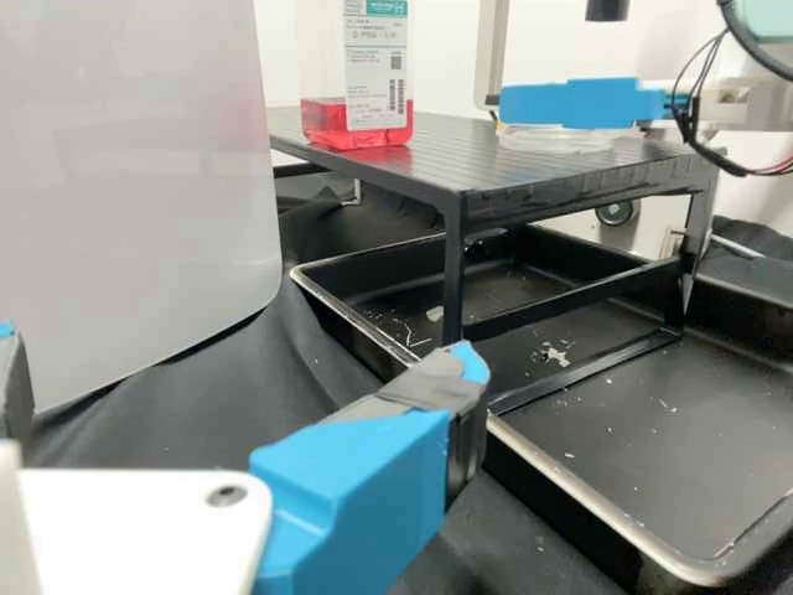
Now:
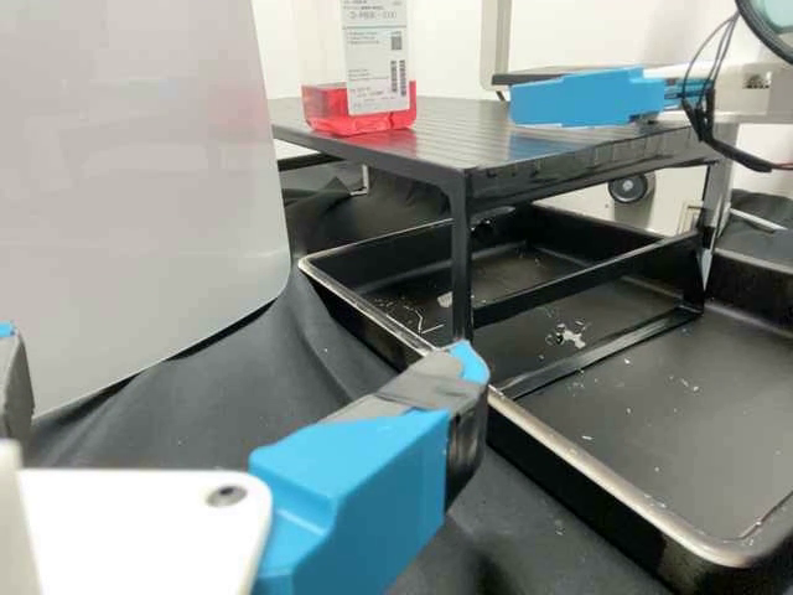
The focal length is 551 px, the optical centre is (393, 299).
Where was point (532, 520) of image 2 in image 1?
[514, 535]
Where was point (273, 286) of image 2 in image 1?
[263, 295]
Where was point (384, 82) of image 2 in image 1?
[383, 100]
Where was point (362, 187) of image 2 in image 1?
[353, 198]
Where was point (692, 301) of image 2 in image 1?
[672, 324]
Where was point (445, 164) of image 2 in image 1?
[440, 184]
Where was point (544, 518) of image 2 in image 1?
[526, 534]
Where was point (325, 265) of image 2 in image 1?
[316, 276]
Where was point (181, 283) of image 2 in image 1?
[173, 289]
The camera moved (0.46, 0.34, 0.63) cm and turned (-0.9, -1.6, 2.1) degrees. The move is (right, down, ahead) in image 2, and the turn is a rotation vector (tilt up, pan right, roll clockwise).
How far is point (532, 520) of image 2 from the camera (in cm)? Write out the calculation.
Same point in image 1: (514, 535)
Lens distortion: small
With the camera's turn undone = (514, 535) rotated by (0.9, 1.6, -2.1) degrees = (538, 522)
Disparity in x = 538 - 532 = 6 px, too small to triangulate
Estimated depth ≈ 26.5 cm
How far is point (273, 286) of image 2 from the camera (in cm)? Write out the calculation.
Same point in image 1: (263, 295)
Lens distortion: small
With the camera's turn undone = (263, 295) rotated by (0.9, 1.6, -2.1) degrees = (279, 291)
Disparity in x = 279 - 273 = 6 px, too small to triangulate
Estimated depth ≈ 48.3 cm
